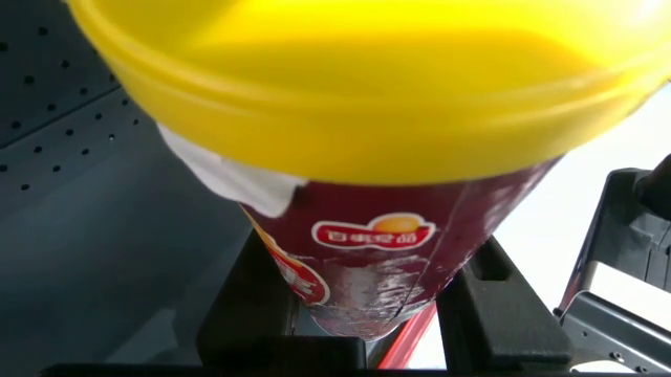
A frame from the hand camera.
- distance from camera to point 5,263: 24.3 centimetres
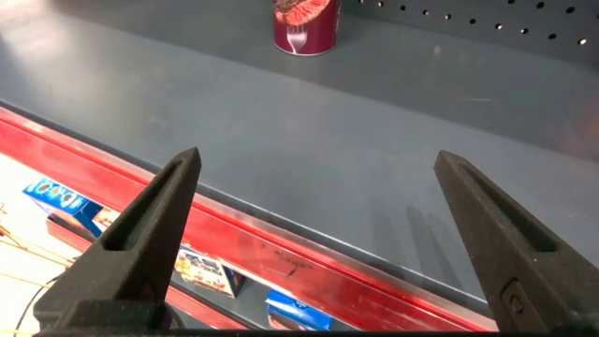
- distance from camera to point 461,172: 10.6 centimetres
